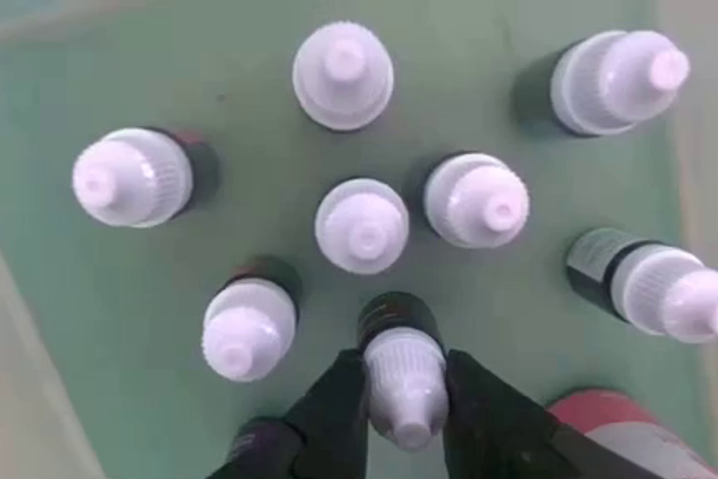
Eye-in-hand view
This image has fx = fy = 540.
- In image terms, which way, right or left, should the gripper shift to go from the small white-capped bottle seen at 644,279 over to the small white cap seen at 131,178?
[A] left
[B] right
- A
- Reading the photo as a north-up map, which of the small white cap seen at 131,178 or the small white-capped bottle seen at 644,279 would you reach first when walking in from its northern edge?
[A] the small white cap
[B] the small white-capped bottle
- A
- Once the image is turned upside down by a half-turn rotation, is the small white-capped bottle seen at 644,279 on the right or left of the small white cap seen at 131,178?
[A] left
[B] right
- A
